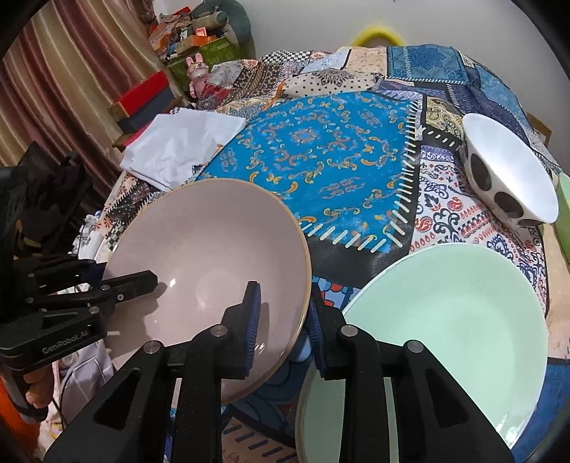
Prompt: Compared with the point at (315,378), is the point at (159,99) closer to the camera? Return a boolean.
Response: False

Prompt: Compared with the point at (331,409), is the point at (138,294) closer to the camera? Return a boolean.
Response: False

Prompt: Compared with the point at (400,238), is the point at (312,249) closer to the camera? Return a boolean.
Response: False

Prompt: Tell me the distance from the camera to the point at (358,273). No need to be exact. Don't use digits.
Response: One hundred forty-five millimetres

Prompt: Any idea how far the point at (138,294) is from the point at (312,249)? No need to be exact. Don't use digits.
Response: One hundred thirty-eight millimetres

